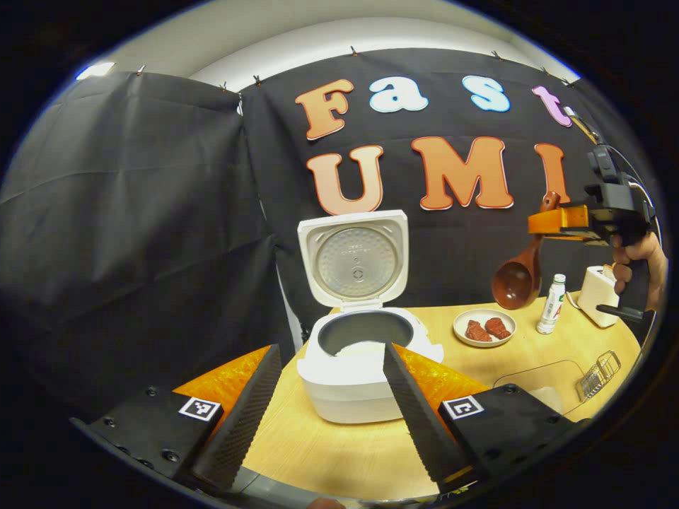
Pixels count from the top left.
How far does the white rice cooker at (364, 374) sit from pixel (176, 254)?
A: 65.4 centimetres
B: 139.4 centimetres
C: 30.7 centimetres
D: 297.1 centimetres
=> A
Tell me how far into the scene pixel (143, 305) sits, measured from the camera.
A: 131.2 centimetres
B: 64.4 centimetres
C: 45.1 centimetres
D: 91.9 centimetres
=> C
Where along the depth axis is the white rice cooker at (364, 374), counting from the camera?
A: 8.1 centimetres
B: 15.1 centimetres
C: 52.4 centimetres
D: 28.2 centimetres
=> D
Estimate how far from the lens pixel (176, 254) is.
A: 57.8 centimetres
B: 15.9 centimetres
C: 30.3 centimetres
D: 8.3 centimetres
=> A
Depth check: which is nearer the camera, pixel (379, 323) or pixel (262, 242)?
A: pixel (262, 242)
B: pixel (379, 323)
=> B
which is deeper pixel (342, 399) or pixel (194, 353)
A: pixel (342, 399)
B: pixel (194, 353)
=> B
